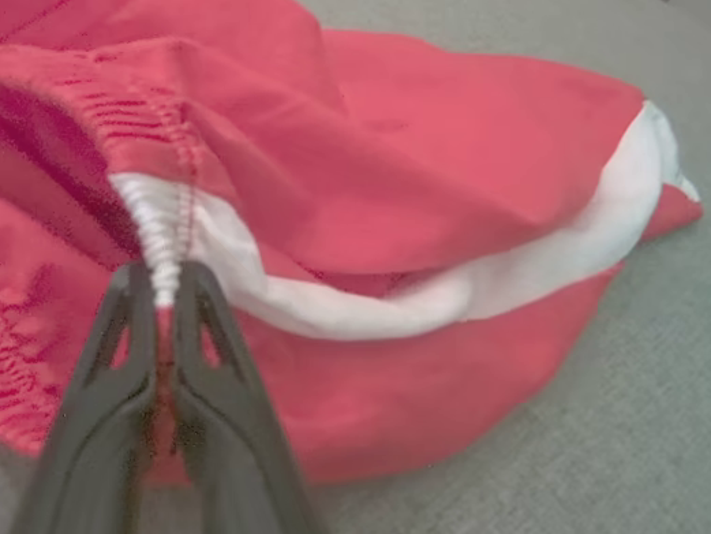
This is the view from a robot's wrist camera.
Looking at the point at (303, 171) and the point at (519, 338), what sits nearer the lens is the point at (303, 171).
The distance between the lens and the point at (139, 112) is ten centimetres.
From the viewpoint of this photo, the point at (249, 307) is twelve centimetres away.
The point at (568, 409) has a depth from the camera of twenty-one centimetres.
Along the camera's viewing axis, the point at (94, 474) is seven centimetres out.
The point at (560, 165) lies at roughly twenty-one centimetres from the camera.
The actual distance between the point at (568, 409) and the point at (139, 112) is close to fifteen centimetres.
